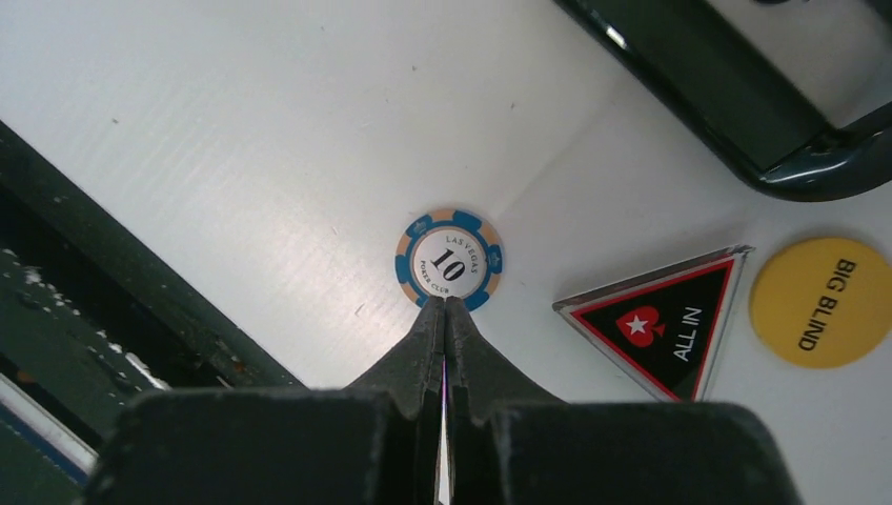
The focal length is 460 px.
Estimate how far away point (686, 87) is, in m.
0.140
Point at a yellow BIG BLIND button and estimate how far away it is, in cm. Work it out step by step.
Pixel: (822, 289)
Edges: (820, 239), (820, 367)
Size in the image = 367 - 239 = 128 px
True size ≈ 4.7 cm
Distance from the camera = focal length · true size / size in the image = 460 · 4.7 / 128 = 16.9 cm
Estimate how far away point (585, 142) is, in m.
0.160
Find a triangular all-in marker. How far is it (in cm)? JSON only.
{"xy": [651, 318], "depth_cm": 16.0}
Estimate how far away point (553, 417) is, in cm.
3.2
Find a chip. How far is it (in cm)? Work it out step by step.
Pixel: (450, 262)
Edges: (397, 254), (502, 262)
Size in the image = √((502 - 397)² + (262 - 254)²) = 105 px
True size ≈ 4.0 cm
Distance from the camera = focal length · true size / size in the image = 460 · 4.0 / 105 = 17.5 cm
